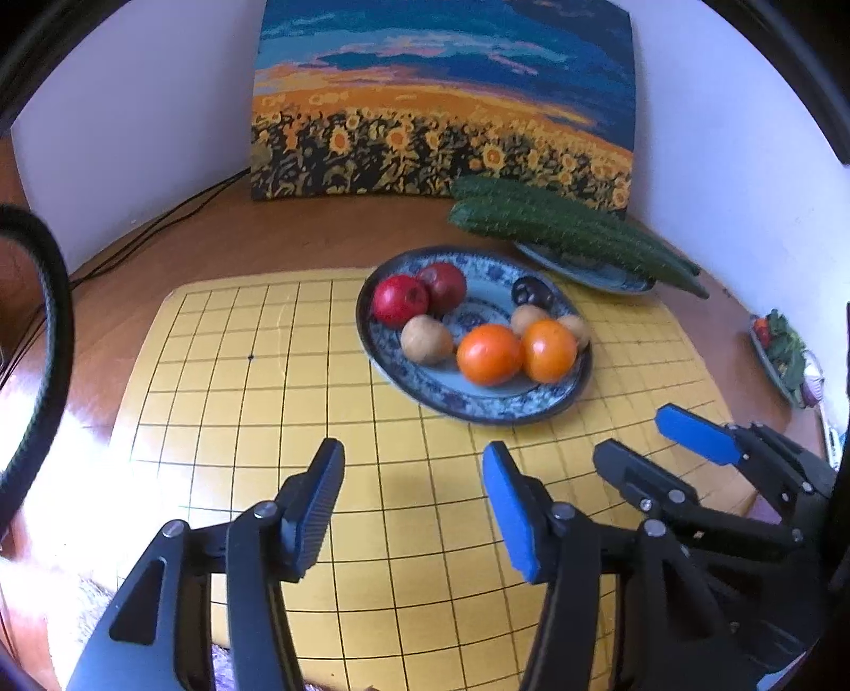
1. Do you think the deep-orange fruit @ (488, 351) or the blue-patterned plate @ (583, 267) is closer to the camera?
the deep-orange fruit
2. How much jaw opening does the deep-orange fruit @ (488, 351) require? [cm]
3.3 cm
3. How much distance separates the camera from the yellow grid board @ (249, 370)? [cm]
16.9 cm
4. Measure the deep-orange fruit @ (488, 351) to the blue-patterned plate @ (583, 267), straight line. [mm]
187 mm
